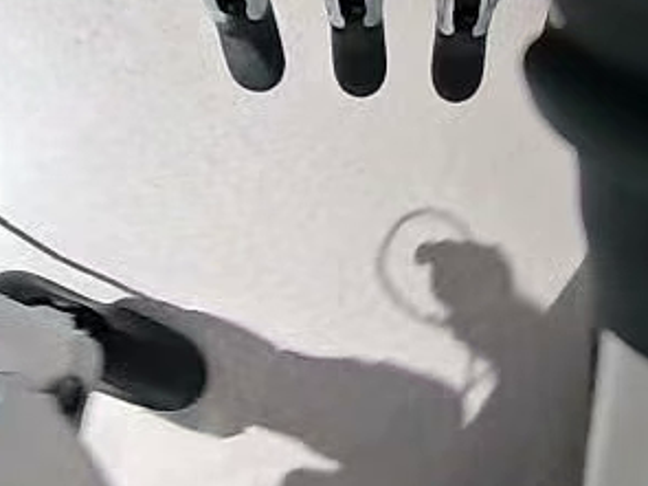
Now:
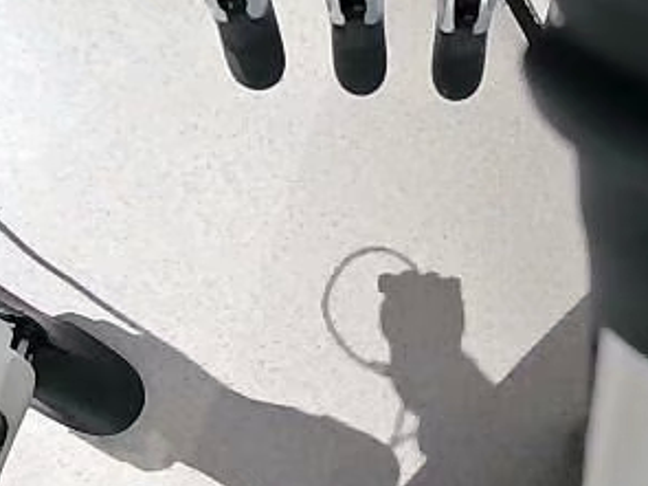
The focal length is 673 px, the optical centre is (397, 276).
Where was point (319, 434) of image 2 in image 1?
[383, 382]
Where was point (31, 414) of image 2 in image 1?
[103, 397]
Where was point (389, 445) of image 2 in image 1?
[456, 389]
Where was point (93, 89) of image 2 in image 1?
[100, 76]
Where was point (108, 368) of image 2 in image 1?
[168, 345]
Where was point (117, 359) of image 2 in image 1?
[175, 336]
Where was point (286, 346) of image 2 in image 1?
[332, 300]
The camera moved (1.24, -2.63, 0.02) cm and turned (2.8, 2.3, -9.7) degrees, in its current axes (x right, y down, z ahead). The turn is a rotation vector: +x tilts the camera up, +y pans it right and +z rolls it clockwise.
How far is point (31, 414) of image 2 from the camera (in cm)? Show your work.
Same point in image 1: (103, 397)
Lens distortion: too large to triangulate
Estimated depth: about 58.8 cm
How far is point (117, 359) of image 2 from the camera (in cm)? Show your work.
Same point in image 1: (175, 336)
Lens distortion: small
Without the rotation = (175, 336) rotated by (-2.8, -2.3, 9.7) degrees = (134, 329)
Shift in y = 329 - 359 = -30 px
Pixels from centre = 329 - 276 = 53 px
Depth = (focal length * move down - pixels from centre * move ahead) / shift = (673 * (-2.63) - 53 * 0.02) / (-30) = (-1769.99 - 1.06) / (-30) = -1771.05 / (-30) = 59.0 cm
